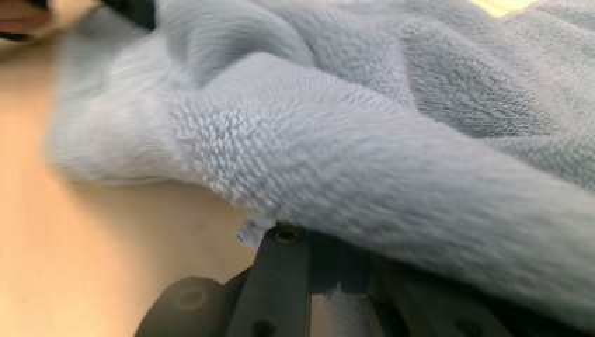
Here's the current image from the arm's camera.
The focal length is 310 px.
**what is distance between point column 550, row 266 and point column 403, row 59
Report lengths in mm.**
144 mm

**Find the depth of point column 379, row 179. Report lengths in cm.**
7.8 cm

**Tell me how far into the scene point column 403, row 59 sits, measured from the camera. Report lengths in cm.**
18.0 cm

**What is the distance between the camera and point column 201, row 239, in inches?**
5.9 in

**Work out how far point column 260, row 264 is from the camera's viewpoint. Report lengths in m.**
0.072 m

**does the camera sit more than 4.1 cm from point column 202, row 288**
yes

